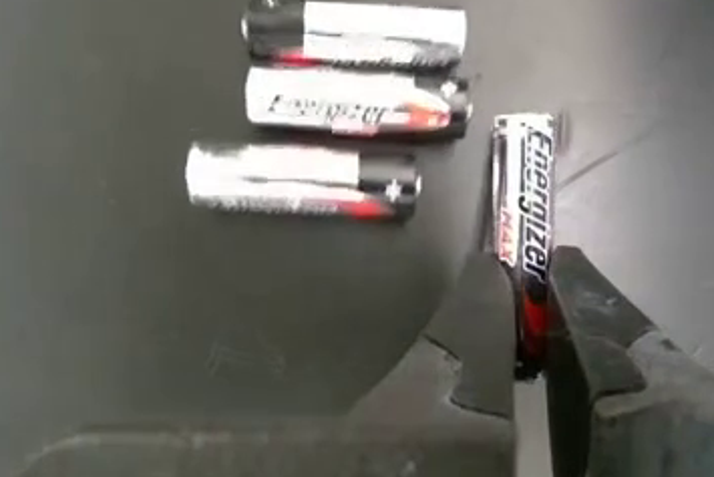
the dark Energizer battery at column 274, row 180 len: 50 mm
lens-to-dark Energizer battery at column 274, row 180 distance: 142 mm
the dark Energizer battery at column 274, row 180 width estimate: 15 mm
